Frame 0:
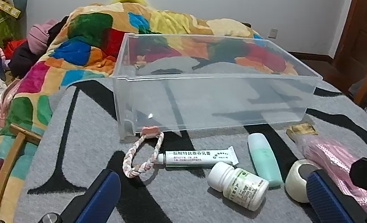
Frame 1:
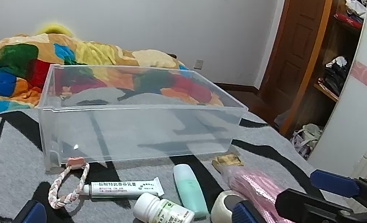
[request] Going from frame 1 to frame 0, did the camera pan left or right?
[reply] left
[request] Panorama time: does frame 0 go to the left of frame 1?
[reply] yes
